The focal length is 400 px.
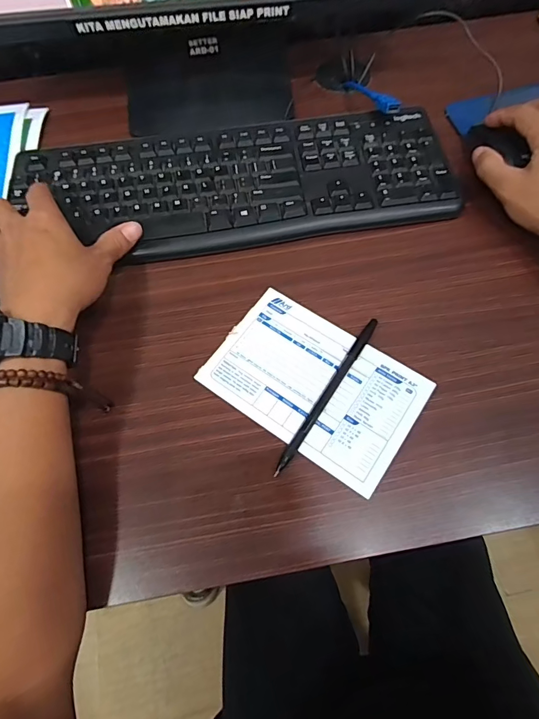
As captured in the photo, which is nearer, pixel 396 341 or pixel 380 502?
pixel 380 502

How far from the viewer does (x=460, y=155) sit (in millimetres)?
429

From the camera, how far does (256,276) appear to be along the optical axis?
1.204 ft

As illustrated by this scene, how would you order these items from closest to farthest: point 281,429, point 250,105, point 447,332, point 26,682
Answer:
point 26,682, point 281,429, point 447,332, point 250,105

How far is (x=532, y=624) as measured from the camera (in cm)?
91.7

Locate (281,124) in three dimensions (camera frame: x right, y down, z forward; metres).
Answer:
(0.013, -0.251, 0.429)

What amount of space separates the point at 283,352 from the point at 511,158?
282 millimetres

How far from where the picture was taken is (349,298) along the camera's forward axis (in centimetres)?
35.5

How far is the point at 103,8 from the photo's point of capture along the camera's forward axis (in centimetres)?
39.4

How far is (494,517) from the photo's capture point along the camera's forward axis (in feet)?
0.94

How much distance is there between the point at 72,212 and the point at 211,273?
145 millimetres

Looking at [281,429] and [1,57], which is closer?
[281,429]

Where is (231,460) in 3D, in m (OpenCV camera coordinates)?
(-0.029, 0.076, 0.305)

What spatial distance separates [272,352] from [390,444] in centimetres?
11.8

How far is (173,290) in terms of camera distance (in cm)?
36.8

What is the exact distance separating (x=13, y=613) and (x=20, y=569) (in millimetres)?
21

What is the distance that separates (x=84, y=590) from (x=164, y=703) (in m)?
0.83

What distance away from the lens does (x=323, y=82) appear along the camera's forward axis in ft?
1.59

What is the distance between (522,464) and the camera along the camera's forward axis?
0.30 m

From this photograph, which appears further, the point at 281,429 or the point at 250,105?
the point at 250,105

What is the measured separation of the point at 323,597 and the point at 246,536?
30.5cm

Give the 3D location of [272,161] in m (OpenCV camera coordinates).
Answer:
(0.003, -0.200, 0.405)

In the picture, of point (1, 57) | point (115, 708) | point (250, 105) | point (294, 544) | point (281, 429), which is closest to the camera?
point (294, 544)
